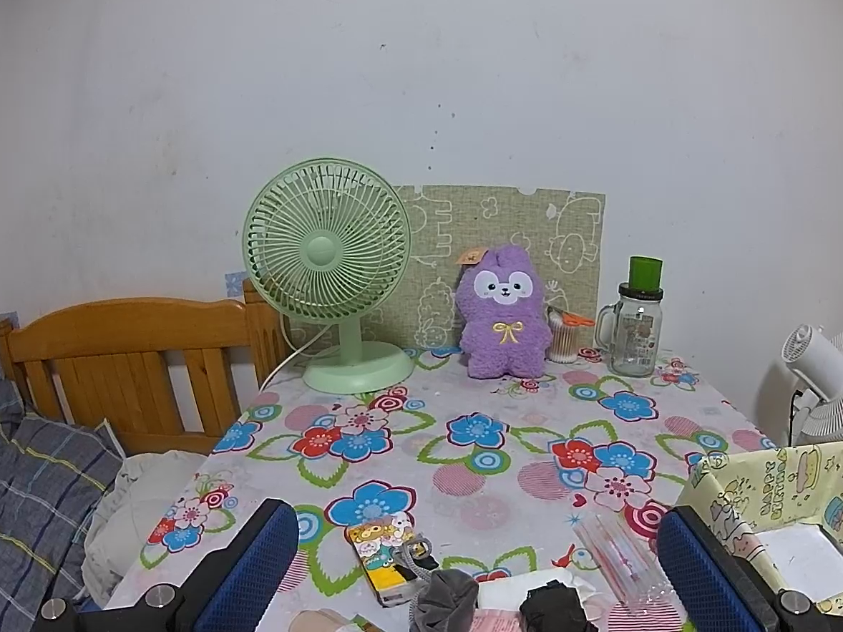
Question: What's the camera depth reading for the gray pouch at (445, 603), in mm? Roughly is fine.
Answer: 240 millimetres

Question: Depth-wise, the purple plush at (505, 338) or the green fan at (326, 227): which comes first?
Answer: The green fan

Question: Does the purple plush at (505, 338) fit in 50 millimetres of space side to side? Answer yes or no.
Answer: No

Question: What's the straight distance from the green fan at (326, 227) over to the gray pouch at (445, 603), in mm? Roughly is fine.
Answer: 426 millimetres

